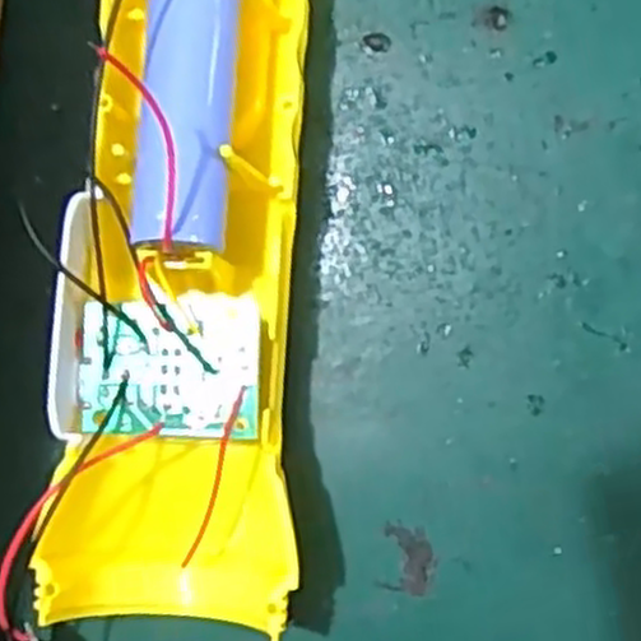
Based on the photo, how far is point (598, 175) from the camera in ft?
0.679

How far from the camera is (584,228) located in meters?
0.207

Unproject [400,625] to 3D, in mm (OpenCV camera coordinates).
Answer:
(17, 66, 206)

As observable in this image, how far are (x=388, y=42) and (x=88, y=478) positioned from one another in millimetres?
114

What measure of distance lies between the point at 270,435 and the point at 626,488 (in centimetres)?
7.6

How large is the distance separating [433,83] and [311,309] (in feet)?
0.183

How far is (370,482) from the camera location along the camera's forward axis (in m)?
0.209

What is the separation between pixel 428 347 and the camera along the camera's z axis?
8.26 inches

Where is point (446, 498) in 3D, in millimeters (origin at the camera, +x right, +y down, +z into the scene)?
(27, 39, 208)

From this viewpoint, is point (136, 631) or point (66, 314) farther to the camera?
point (136, 631)

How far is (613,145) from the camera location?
0.677ft

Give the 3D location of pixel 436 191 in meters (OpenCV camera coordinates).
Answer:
(0.025, -0.028, 0.212)

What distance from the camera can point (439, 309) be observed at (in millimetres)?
210

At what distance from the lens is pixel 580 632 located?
20.2 centimetres

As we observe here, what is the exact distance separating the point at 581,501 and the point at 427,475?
0.033 meters

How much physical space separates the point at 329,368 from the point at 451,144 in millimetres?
55

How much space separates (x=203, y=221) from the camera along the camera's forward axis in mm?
186

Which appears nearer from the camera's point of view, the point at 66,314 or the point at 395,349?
the point at 66,314

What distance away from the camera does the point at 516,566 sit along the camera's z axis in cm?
20.5
